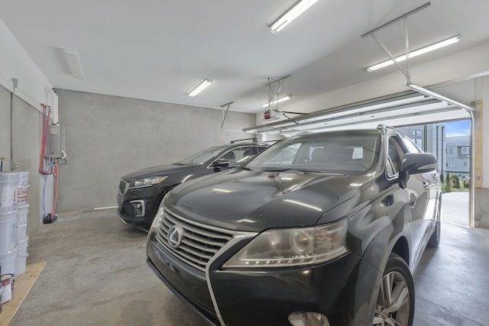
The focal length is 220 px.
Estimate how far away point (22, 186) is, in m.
2.267
